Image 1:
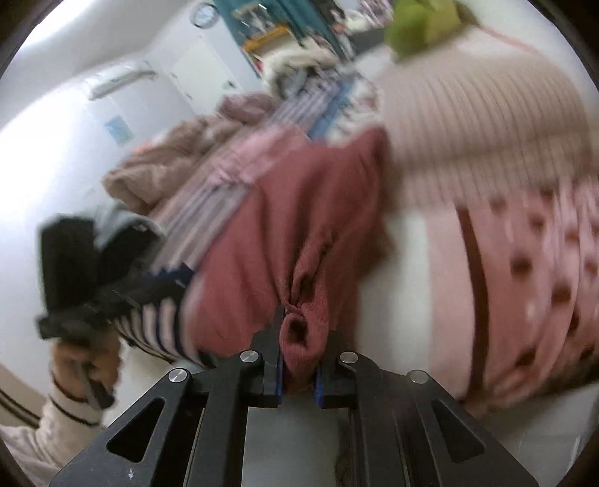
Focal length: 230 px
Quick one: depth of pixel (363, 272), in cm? 17.1
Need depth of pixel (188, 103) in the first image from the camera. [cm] 283.1
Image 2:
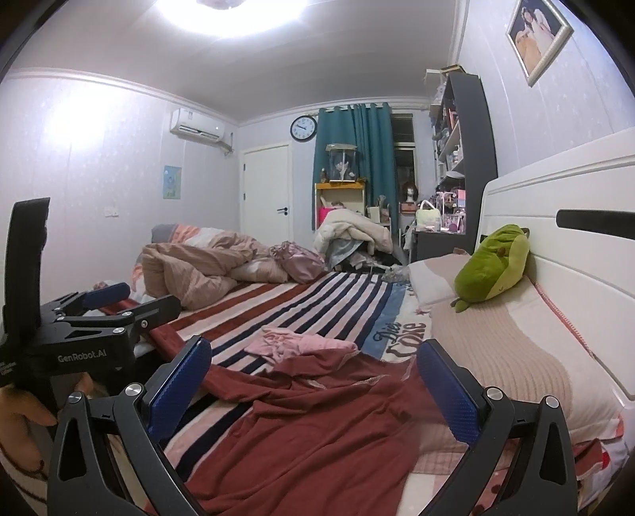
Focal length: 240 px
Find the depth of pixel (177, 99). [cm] 221.0
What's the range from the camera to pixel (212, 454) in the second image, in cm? 28.4
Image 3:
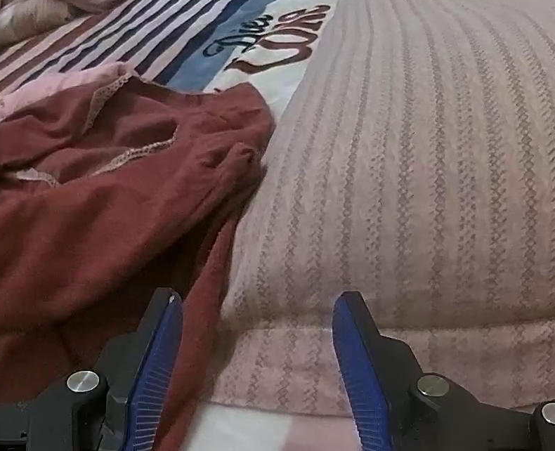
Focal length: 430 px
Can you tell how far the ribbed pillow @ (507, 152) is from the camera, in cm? 14.3
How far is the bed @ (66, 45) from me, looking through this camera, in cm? 79.9
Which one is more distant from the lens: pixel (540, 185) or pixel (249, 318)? pixel (249, 318)
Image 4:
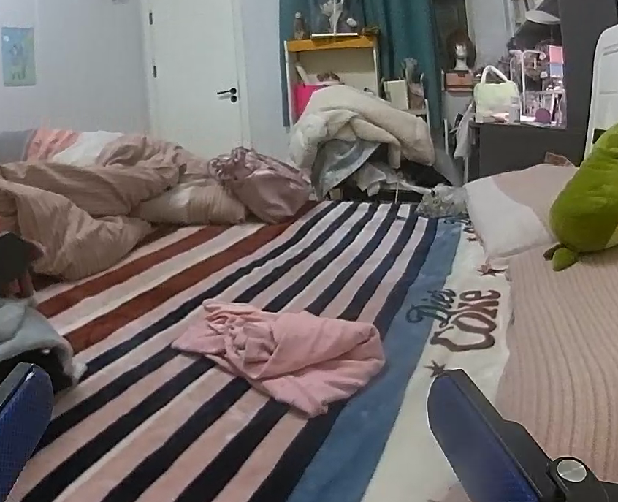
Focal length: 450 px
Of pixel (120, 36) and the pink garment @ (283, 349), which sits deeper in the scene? pixel (120, 36)
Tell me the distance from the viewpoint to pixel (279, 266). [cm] 100.4
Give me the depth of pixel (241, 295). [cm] 85.6
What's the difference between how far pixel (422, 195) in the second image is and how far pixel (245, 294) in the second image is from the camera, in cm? 166.4
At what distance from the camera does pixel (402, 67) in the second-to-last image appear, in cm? 19.5
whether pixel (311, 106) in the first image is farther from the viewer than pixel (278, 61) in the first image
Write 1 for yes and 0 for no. 0
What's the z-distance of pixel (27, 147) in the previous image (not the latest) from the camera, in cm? 34.2
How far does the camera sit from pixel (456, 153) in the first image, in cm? 15.0
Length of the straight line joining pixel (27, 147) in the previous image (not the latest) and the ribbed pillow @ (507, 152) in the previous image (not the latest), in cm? 37.4
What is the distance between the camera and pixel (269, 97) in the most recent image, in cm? 328.1
